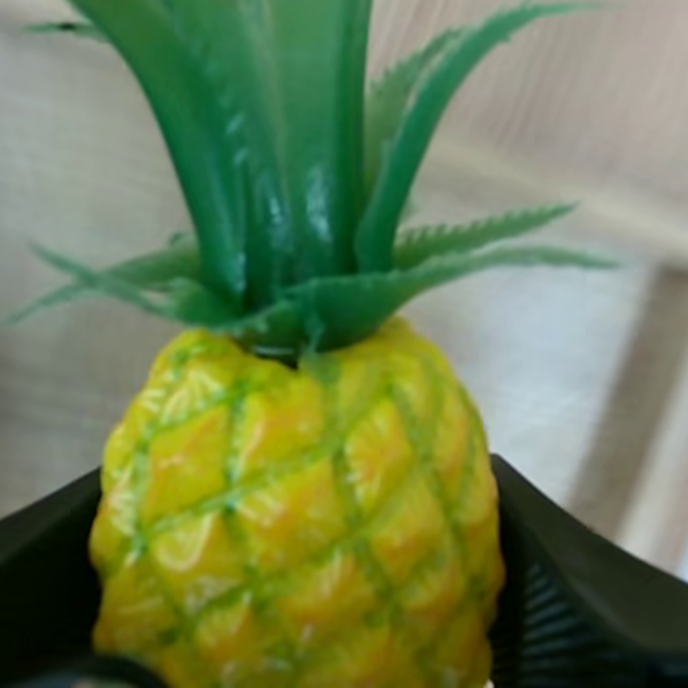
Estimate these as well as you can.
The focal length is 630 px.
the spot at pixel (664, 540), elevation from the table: 0.0cm
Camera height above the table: 14.2cm
